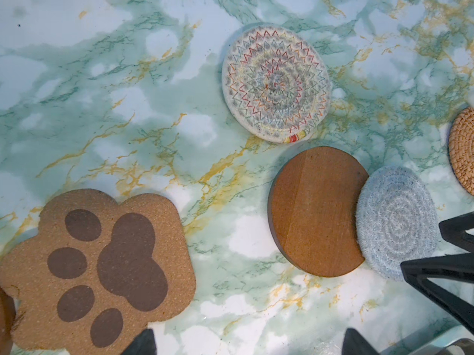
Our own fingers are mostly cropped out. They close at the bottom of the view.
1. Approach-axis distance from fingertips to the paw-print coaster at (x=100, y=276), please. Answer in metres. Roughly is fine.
0.08 m in the pointing direction.
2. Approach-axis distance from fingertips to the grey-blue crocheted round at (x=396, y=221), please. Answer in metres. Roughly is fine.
0.15 m in the pointing direction.
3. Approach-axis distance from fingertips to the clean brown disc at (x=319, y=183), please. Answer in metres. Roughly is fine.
0.15 m in the pointing direction.
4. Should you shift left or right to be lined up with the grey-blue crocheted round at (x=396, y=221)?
That's right.
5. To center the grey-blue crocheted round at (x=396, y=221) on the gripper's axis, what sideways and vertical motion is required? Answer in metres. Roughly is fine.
Move the gripper 0.15 m right and 0.04 m down.
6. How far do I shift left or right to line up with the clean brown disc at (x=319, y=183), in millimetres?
Roughly 68 mm right.
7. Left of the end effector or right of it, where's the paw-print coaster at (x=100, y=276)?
That's left.
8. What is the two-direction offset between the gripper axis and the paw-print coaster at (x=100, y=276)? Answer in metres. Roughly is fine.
In the gripper's own frame, pointing the fingers straight at the paw-print coaster at (x=100, y=276) calls for a shift of 0.10 m left and 0.04 m down.
